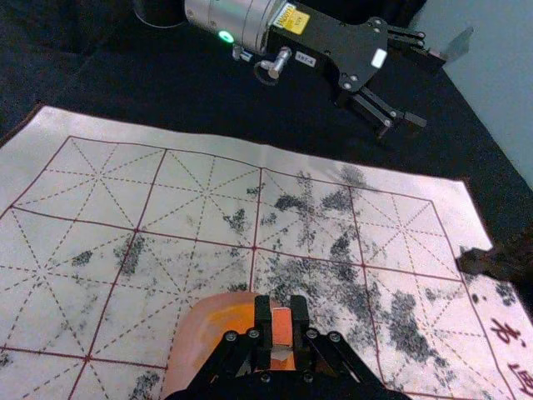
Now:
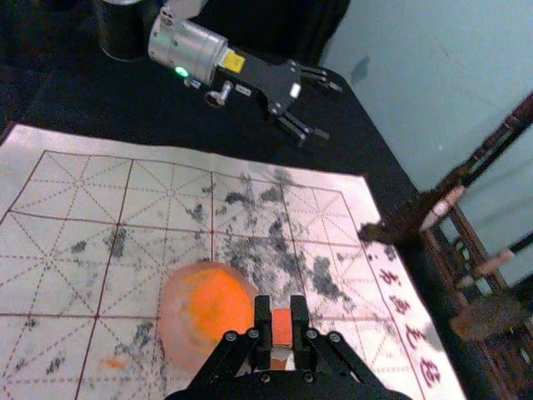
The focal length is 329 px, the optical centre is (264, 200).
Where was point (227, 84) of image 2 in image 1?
[284, 51]
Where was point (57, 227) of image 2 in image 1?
[62, 231]
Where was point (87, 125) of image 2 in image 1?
[121, 108]
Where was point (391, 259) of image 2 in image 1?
[507, 304]
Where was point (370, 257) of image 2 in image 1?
[475, 299]
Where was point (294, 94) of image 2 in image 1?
[377, 64]
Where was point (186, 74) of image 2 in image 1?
[231, 40]
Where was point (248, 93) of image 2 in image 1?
[312, 63]
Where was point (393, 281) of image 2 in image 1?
[513, 339]
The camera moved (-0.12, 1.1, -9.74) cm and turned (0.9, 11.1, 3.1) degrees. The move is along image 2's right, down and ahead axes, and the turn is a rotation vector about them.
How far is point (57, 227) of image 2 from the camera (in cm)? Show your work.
In image 1: (62, 231)
Lens distortion: small
Corrected for the turn = (62, 231) rotated by (-0.9, -11.1, -3.1) degrees = (-37, 256)
Parallax in x = -37 - 57 = -94 px
Pixels from centre = -37 - 264 = -301 px
Depth = (focal length * move right - pixels from centre * move ahead) / parallax = (329 * (-0.12) - (-301) * (-9.74)) / (-94) = (-39.48 - 2931.74) / (-94) = -2971.22 / (-94) = 31.6 cm
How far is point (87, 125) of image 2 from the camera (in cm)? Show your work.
In image 1: (121, 108)
Lens distortion: small
Corrected for the turn = (121, 108) rotated by (-0.9, -11.1, -3.1) degrees = (33, 114)
Parallax in x = 33 - 87 = -54 px
Pixels from centre = 33 - 264 = -231 px
Depth = (focal length * move right - pixels from centre * move ahead) / parallax = (329 * (-0.12) - (-231) * (-9.74)) / (-54) = (-39.48 - 2249.94) / (-54) = -2289.42 / (-54) = 42.4 cm
